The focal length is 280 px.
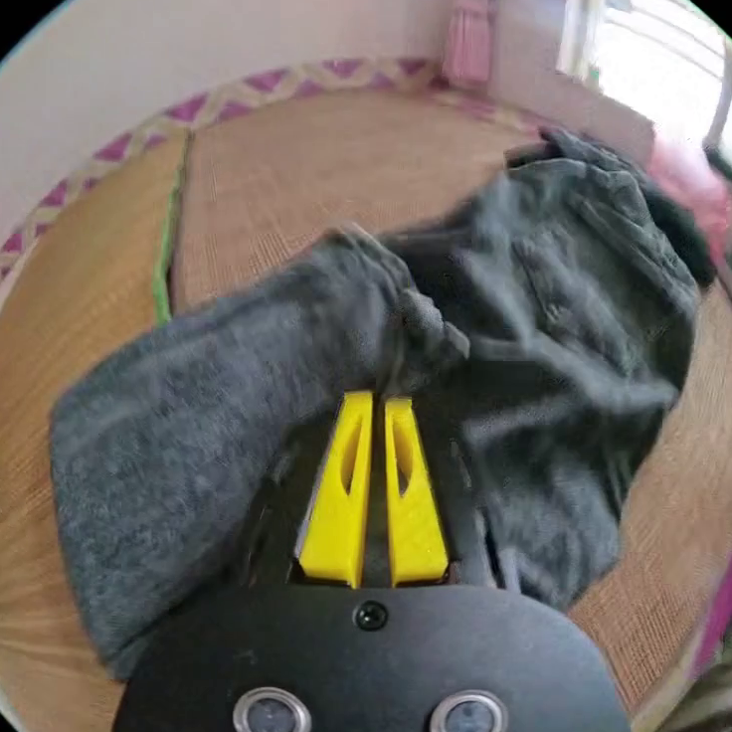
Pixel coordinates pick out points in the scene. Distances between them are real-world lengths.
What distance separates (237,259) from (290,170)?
1.053ft

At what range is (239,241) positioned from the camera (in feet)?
1.205

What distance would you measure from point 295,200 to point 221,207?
0.494ft

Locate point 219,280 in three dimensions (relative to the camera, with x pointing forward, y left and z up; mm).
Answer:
(320, 183, 109)

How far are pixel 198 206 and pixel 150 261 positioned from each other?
0.171 meters

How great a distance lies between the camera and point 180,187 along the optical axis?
55.7 cm

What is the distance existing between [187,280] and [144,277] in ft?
0.350

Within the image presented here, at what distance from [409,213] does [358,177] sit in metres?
0.169

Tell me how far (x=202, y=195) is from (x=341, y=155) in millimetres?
317

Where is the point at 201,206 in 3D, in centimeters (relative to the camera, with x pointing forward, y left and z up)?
(46.0, 32.5, 32.3)

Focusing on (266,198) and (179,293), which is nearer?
(179,293)

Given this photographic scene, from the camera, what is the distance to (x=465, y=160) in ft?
1.787

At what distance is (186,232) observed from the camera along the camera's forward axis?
40.5cm

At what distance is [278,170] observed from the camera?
52.0 cm

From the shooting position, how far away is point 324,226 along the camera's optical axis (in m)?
0.372

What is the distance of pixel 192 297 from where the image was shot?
0.307 m

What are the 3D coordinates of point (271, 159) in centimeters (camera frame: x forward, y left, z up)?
(57.3, 23.5, 51.1)

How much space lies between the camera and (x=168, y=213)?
47.0 cm

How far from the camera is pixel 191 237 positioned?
0.392m
